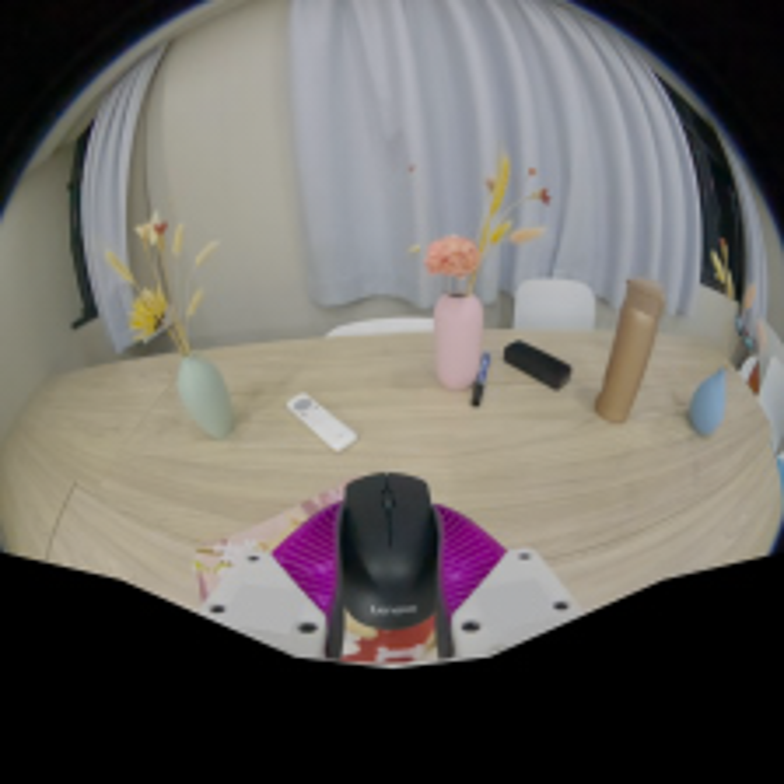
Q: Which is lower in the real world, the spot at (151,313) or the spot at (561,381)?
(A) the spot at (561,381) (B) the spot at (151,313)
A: (A) the spot at (561,381)
